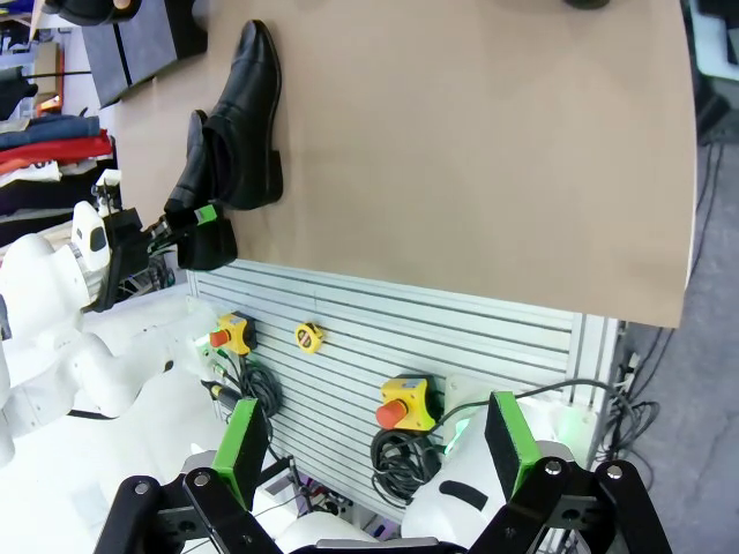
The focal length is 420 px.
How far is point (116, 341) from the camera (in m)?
1.787
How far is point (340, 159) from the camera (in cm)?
50.6
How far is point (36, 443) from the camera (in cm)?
139.0
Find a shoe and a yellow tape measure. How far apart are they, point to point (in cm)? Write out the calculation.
Shoe: at (245, 164), depth ≈ 51.0 cm
Yellow tape measure: at (308, 337), depth ≈ 81.8 cm
Gap in the image plane ≈ 26.3 cm
Depth gap = 81.8 - 51.0 = 30.8 cm
Distance = sqrt(gap in the image plane^2 + depth gap^2) = sqrt(26.3^2 + 30.8^2) = 40.5 cm
